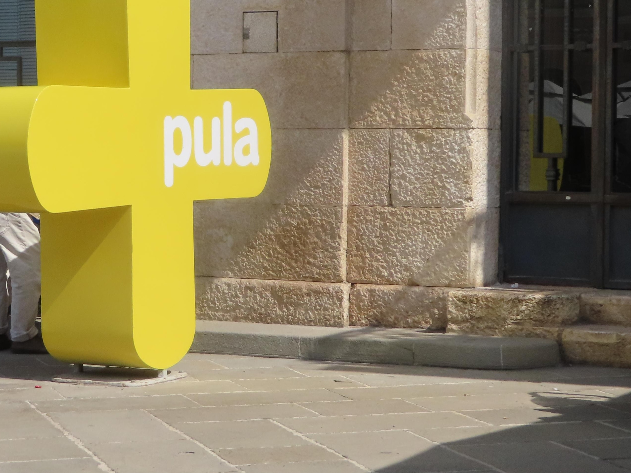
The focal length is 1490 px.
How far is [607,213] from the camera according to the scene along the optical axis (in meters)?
9.23

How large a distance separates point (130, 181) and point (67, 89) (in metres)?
0.74

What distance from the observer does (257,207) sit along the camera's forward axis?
31.3 feet

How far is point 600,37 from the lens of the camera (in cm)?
916

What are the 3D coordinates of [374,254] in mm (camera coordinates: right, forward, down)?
(363, 9322, 111)

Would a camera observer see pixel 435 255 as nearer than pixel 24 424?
No

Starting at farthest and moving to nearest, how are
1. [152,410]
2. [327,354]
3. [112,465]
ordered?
1. [327,354]
2. [152,410]
3. [112,465]

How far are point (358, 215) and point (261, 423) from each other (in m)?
2.68

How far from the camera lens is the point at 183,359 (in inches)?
356

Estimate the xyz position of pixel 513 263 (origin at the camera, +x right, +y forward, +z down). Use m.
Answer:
(1.25, 9.49, 0.17)

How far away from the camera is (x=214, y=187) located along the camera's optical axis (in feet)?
27.1

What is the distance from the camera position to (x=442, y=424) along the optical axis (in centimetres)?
694

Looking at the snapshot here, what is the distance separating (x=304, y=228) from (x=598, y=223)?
180cm

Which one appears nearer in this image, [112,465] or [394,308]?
[112,465]

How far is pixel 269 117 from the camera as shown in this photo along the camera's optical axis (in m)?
9.26

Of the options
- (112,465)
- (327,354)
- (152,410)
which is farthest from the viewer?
(327,354)

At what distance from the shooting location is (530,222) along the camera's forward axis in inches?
372

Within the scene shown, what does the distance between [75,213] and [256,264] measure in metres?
2.14

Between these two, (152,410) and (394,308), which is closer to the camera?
(152,410)

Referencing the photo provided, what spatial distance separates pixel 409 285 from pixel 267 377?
1.35 metres

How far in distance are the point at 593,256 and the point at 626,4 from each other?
1535 mm

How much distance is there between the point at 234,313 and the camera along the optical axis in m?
9.60

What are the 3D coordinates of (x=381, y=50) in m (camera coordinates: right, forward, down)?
(0.40, 9.20, -1.14)
